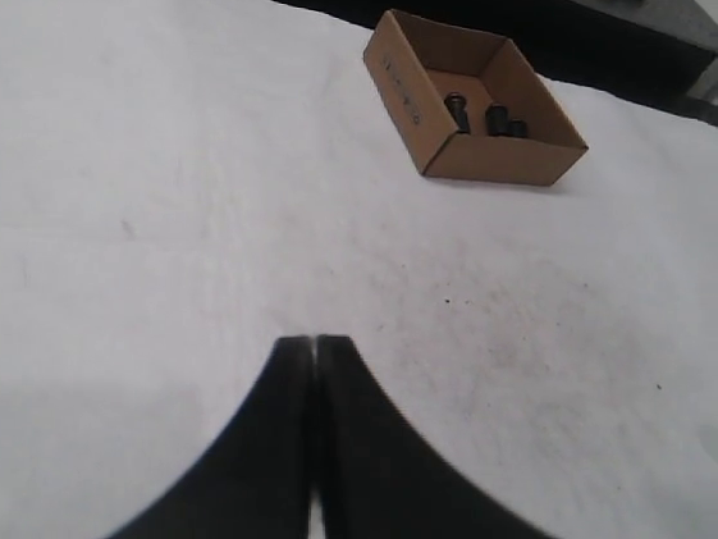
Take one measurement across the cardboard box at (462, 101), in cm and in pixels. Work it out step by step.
True size ≈ 18.5 cm
Opposite edges: (397, 12), (521, 182)
Size in pixels = √((521 - 397)² + (182 - 12)²) = 210 px
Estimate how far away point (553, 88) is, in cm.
71.2
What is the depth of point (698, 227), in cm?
63.2
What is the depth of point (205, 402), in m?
0.309
